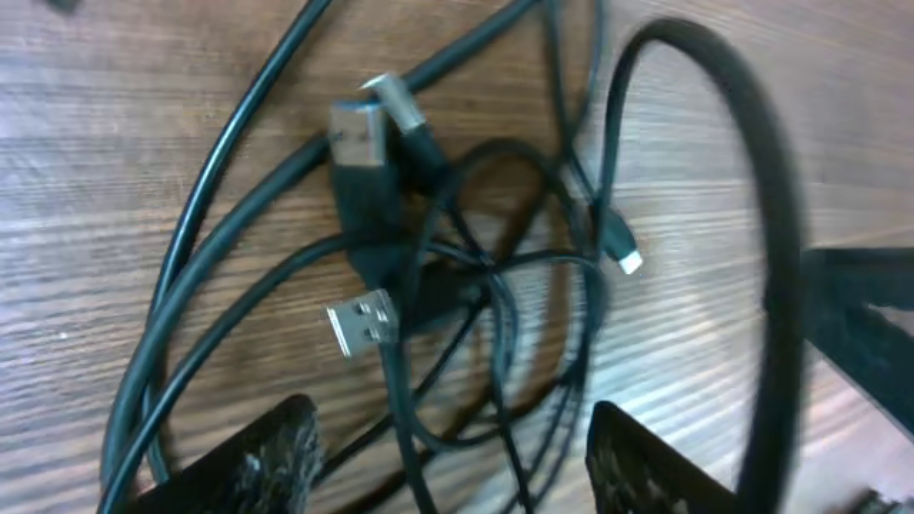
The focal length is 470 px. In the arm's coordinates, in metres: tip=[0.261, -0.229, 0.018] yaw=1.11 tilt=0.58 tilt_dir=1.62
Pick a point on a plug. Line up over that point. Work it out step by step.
Plug: pixel (362, 321)
Going straight down, the gripper lands at: (399, 371)
Offset right in the image ≈ -0.013 m
Offset up in the image ≈ 0.018 m
Image right, in the arm's axes = (cos(yaw), sin(yaw)) = (cos(1.11), sin(1.11)) = (0.445, 0.896)
Image up, in the arm's axes = (-sin(yaw), cos(yaw)) = (-0.896, 0.445)
Move = offset right * image right + offset up * image up = -0.013 * (0.445, 0.896) + 0.018 * (-0.896, 0.445) = (-0.022, -0.004) m
New position = tip + move = (0.261, -0.229) + (-0.022, -0.004) = (0.239, -0.233) m
Distance to move = sqrt((-0.022)^2 + (-0.004)^2) = 0.022 m
Lined up to begin with (within 0.02 m)? 0.022 >= 0.02, so no
